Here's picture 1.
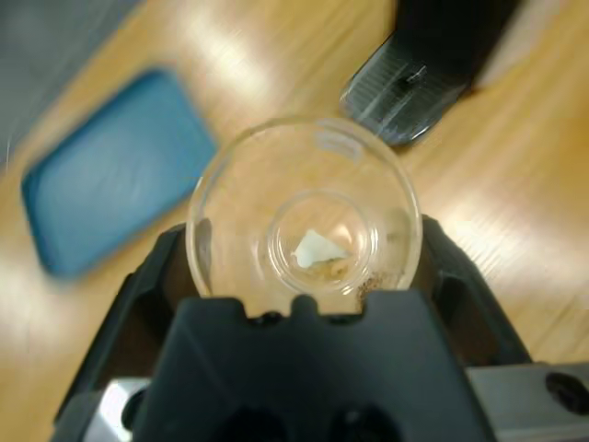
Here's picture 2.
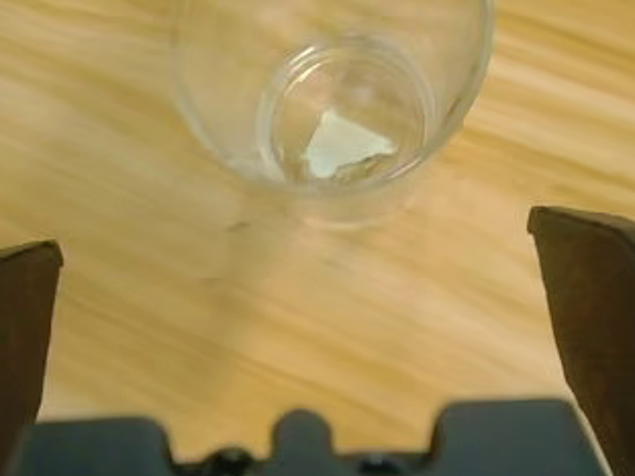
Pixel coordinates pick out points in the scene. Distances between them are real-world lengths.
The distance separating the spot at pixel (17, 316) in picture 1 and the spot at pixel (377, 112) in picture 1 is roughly 0.455 m.
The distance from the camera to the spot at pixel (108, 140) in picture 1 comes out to 0.323 m.
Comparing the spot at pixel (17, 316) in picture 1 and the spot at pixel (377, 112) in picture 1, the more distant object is the spot at pixel (17, 316) in picture 1.
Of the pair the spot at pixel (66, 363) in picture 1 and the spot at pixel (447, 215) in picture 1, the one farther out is the spot at pixel (66, 363) in picture 1.
